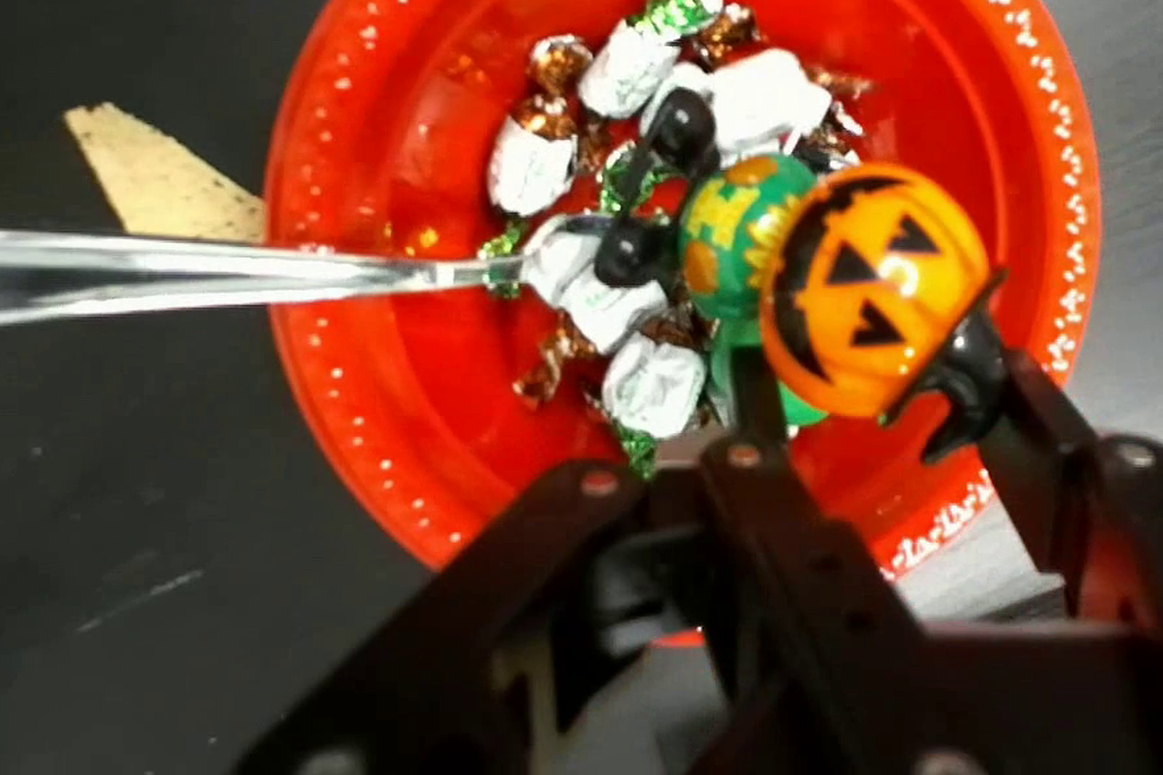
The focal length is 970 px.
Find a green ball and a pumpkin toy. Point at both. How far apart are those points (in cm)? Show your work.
Green ball: pixel (741, 234), depth ≈ 16.4 cm
Pumpkin toy: pixel (871, 287), depth ≈ 14.4 cm
Difference across the image ≈ 2.1 cm
Depth difference = 16.4 - 14.4 = 2.0 cm
Total distance = √(difference across the image² + depth difference²) = √(2.1² + 2.0²) = 2.9 cm
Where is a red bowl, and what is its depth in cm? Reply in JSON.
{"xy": [335, 155], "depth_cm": 18.5}
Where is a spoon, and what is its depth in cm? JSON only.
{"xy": [177, 280], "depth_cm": 16.1}
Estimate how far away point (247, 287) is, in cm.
17.0
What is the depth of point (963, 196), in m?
0.226
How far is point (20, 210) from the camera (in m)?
0.223
